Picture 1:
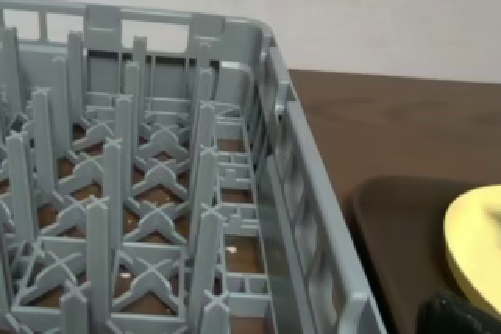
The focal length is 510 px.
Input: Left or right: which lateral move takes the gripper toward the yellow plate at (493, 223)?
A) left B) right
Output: B
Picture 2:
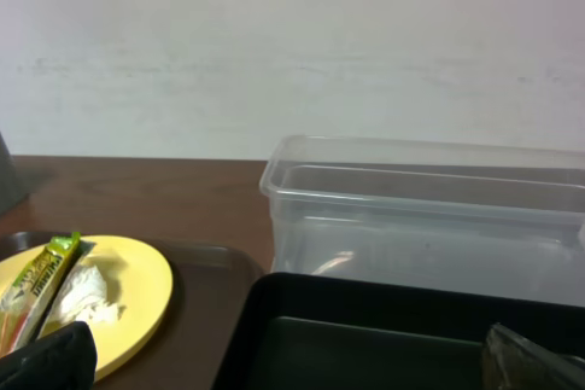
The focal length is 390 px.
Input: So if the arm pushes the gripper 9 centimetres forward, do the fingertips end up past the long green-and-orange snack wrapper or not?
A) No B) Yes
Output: A
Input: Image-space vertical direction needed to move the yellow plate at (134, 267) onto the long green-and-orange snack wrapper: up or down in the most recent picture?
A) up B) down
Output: B
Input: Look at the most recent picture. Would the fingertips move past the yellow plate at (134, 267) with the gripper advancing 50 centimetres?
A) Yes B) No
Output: A
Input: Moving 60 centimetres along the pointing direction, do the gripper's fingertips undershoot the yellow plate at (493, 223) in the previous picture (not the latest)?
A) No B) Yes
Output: A
